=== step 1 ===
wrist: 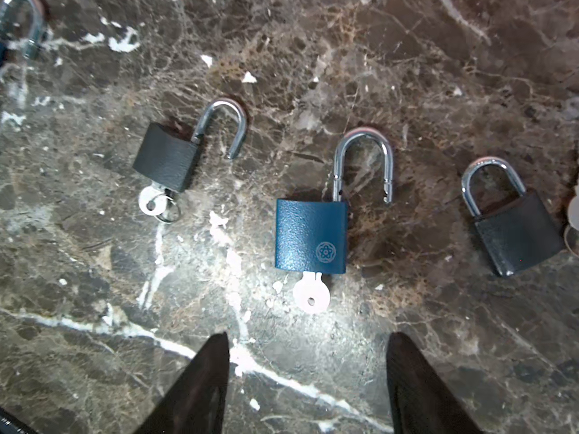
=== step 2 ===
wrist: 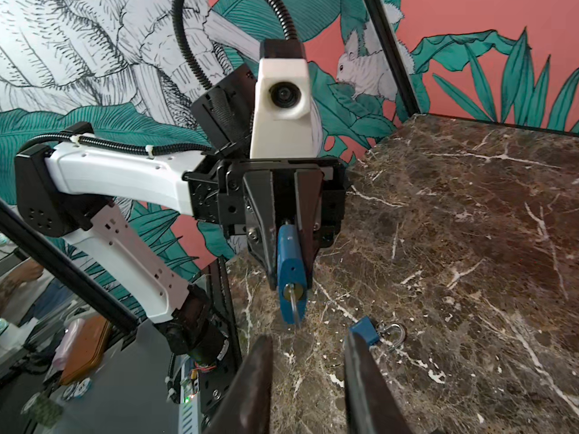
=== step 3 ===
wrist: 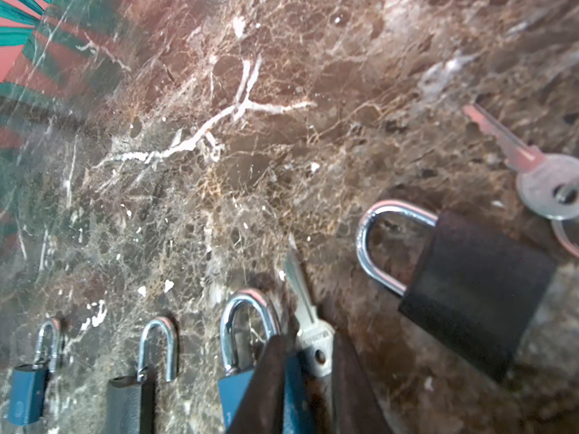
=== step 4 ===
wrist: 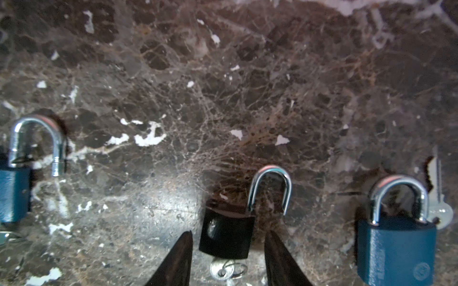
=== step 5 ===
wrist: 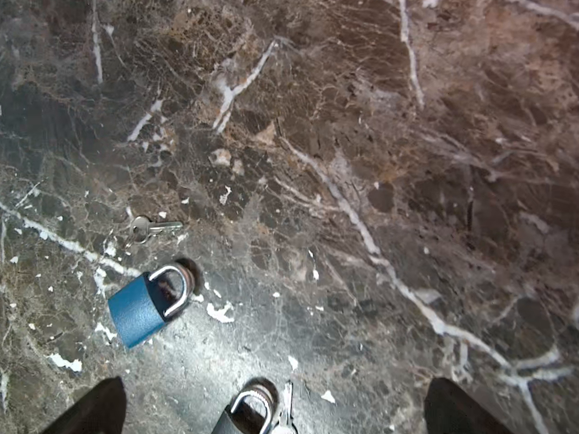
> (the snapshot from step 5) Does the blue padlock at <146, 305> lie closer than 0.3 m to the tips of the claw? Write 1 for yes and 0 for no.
1
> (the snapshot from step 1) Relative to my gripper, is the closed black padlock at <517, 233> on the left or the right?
right
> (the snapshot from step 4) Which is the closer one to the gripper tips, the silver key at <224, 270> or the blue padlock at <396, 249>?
the silver key
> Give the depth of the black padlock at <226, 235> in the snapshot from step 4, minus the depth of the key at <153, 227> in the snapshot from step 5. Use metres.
-0.131 m
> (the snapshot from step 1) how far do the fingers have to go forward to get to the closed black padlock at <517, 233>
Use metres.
0.048 m
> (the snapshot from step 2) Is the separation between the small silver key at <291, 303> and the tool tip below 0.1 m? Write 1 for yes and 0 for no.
1
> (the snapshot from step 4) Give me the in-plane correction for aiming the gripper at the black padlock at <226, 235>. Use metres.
0.001 m to the right; 0.001 m up
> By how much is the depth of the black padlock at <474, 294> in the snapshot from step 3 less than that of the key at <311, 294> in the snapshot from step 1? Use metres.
0.084 m
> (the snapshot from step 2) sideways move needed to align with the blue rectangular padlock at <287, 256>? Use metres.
0.007 m to the left
